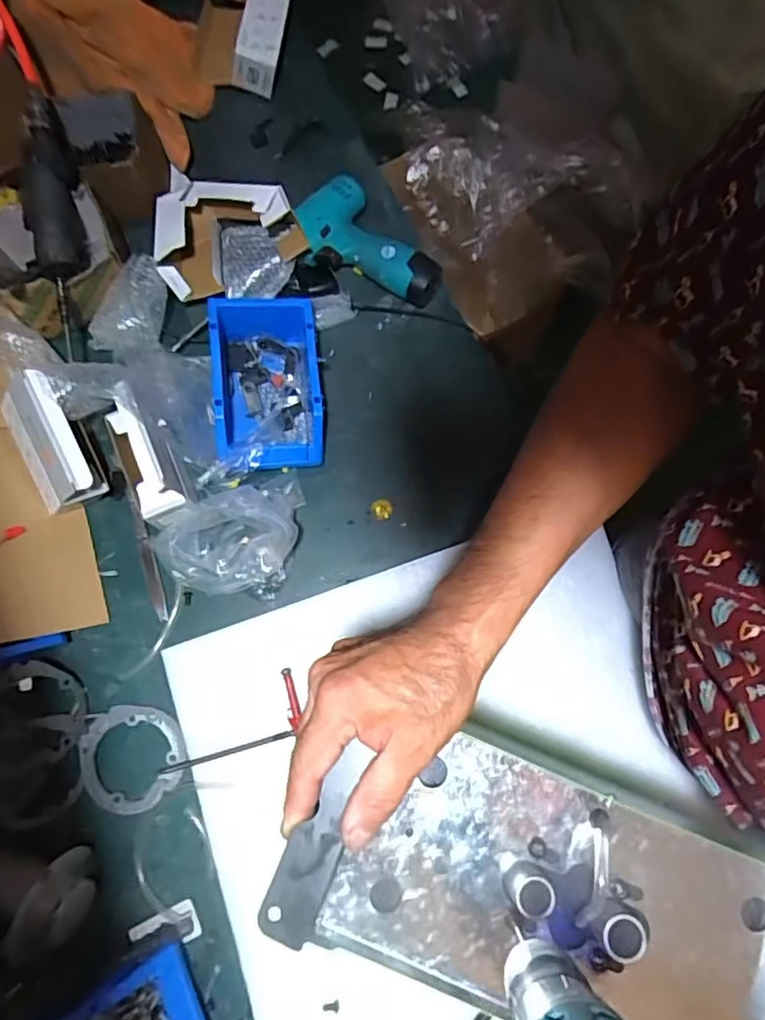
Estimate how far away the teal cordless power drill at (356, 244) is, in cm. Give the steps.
Edge pixels: (315, 191), (426, 306)
True size: about 19.9 cm
Size in pixels = sqrt((426 - 315)^2 + (306 - 191)^2) = 160 px
Focal length: about 600 px
Depth = focal length * true size / size in pixels = 600 * 19.9 / 160 = 74.6 cm
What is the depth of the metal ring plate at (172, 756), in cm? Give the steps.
Edge pixels: (130, 705), (130, 816)
True size: about 11.7 cm
Size in pixels = 816 - 705 = 111 px
Depth = focal length * true size / size in pixels = 600 * 11.7 / 111 = 63.2 cm
